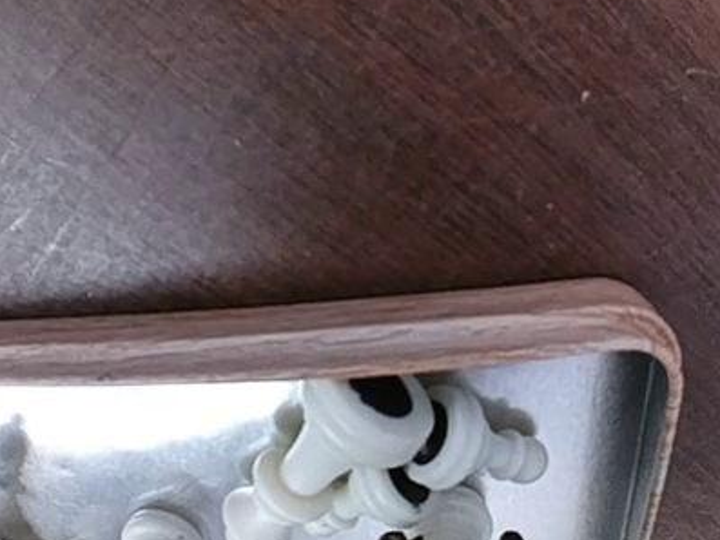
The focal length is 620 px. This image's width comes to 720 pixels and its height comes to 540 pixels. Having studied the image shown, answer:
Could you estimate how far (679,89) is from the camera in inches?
3.02

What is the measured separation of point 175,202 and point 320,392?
33mm

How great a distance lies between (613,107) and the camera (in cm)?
7.8

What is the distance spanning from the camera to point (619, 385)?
9.1cm

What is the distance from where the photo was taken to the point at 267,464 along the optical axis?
93 millimetres

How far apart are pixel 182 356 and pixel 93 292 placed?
0.067ft

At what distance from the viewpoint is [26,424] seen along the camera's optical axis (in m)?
0.100

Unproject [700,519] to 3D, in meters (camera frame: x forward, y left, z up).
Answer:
(0.112, -0.072, -0.056)

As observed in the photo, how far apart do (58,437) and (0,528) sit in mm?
39

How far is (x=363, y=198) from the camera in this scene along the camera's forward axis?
0.084 metres

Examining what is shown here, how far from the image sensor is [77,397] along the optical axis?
9.7 cm

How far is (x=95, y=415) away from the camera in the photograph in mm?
98

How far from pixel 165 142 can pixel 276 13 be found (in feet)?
0.076

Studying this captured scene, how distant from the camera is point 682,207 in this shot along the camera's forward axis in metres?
0.084

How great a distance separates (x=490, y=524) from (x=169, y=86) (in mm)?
84

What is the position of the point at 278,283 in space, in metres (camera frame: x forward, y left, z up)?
(0.090, 0.012, -0.002)

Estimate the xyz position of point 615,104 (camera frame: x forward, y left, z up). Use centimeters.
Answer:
(7.8, -3.5, 2.3)

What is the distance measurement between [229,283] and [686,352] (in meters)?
0.076
